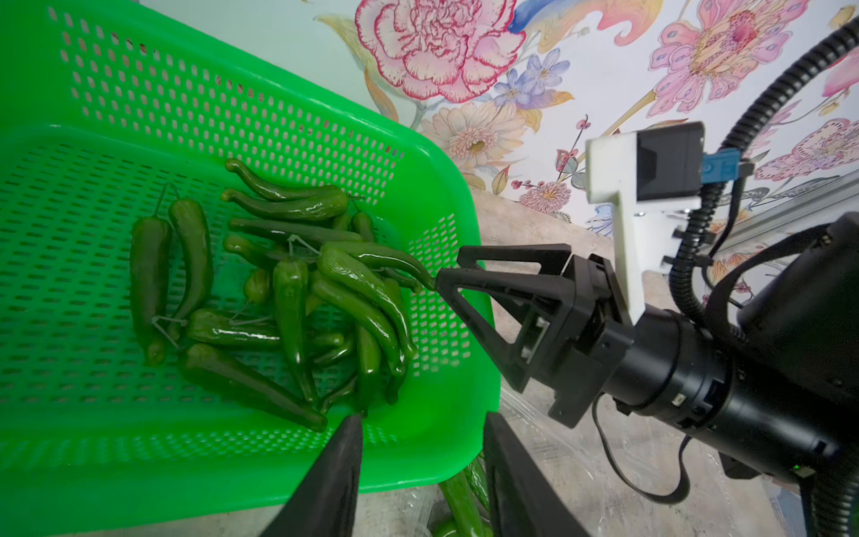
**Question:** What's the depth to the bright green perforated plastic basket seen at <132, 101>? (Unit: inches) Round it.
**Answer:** 9 inches.

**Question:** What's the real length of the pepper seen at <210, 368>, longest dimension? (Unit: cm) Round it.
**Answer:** 10 centimetres.

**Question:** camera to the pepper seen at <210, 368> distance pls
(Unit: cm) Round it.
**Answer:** 19 centimetres.

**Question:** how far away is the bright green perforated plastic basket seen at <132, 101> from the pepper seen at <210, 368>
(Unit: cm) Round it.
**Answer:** 20 centimetres.

